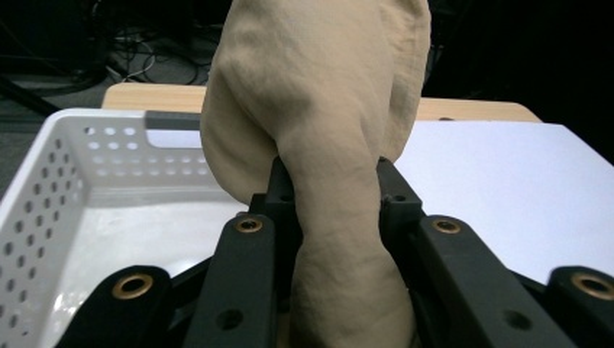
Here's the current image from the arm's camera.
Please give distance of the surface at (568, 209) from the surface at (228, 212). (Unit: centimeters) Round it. About 46 cm
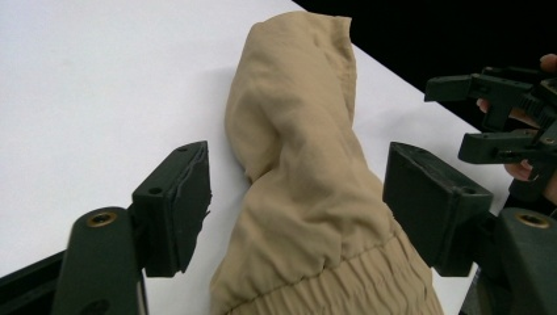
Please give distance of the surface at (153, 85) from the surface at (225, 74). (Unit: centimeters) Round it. About 8 cm
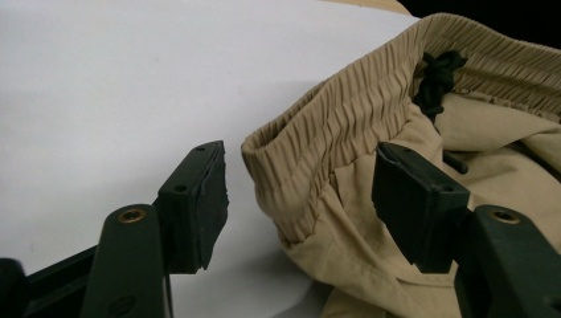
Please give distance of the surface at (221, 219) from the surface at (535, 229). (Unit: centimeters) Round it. About 8 cm
